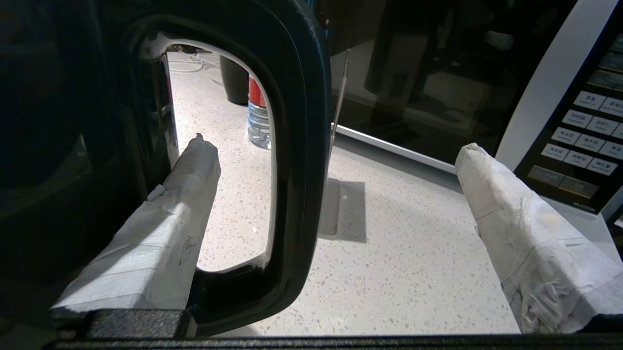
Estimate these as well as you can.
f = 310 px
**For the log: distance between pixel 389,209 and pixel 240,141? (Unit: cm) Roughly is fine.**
23

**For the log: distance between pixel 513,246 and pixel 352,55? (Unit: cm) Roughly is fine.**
34

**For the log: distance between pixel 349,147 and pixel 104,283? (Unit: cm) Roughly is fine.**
42

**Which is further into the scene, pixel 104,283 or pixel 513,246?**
pixel 513,246

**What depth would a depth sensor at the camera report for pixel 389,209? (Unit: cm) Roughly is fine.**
36

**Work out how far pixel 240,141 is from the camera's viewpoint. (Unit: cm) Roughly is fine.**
45

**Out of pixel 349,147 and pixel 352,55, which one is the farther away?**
pixel 349,147

